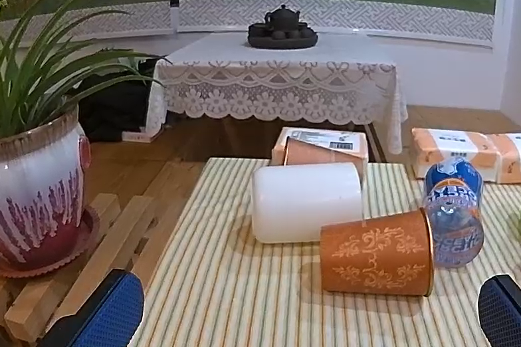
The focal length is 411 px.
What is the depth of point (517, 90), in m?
1.759
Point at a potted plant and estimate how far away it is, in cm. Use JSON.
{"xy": [18, 205], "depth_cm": 28.6}
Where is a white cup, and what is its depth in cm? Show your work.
Location: (307, 202)
Edge pixels: (252, 205), (361, 201)
Span in the image = sqrt((361 - 252)^2 + (205 - 201)^2) = 109 px
Physical span ≈ 9.5 cm
Distance = focal length * physical span / span in the image = 411 * 9.5 / 109 = 35.8 cm
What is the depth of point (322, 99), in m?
1.193
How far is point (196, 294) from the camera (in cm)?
31.6
